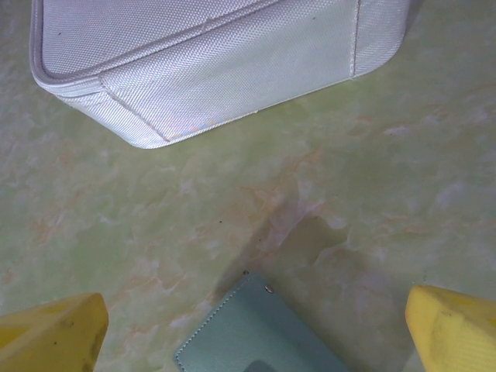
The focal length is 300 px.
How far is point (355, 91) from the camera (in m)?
0.23
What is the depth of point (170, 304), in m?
0.22
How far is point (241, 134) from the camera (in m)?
0.24
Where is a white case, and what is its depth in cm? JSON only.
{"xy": [163, 71], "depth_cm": 18.0}
